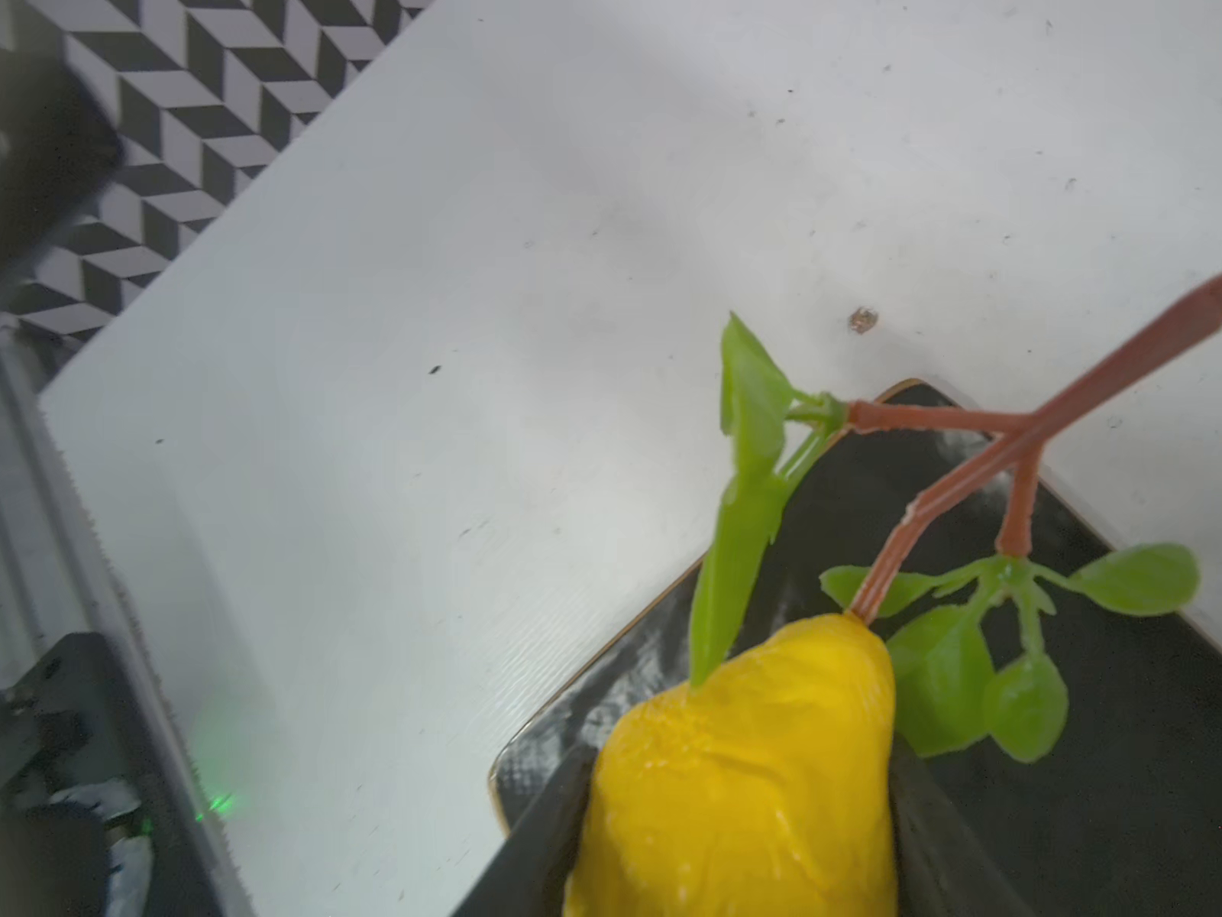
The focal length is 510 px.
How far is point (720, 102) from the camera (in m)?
0.246
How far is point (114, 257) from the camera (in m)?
0.306
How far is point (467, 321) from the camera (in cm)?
24.7
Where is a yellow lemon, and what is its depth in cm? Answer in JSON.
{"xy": [739, 797], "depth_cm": 7.0}
